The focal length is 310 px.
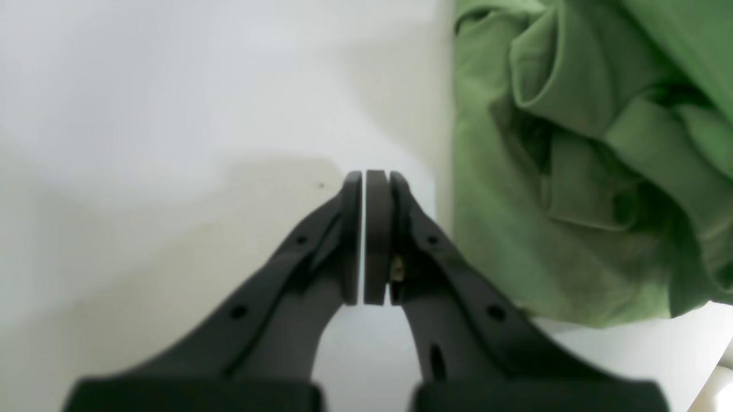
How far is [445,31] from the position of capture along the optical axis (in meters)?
0.154

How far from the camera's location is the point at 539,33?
14.3 centimetres

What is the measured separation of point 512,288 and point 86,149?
0.580 feet

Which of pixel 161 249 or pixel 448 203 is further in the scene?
pixel 448 203

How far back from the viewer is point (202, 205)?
11.0 cm

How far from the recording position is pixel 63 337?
93 mm

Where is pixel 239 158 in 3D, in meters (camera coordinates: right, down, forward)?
(-0.050, -0.019, 0.116)

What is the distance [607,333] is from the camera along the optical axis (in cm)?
18.2

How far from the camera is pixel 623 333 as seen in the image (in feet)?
0.611

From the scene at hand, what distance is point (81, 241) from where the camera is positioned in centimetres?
9.7

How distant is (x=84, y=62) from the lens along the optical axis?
10.2cm

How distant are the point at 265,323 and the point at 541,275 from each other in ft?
0.461

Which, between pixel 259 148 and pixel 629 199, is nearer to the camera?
pixel 259 148

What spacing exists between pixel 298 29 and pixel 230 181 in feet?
0.227

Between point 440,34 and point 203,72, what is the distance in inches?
4.30

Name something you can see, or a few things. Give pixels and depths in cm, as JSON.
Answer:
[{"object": "crumpled t-shirt", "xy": [572, 172], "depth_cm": 16.0}]

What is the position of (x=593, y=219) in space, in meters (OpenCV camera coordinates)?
(0.117, 0.005, 0.163)

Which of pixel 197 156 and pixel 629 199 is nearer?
pixel 197 156
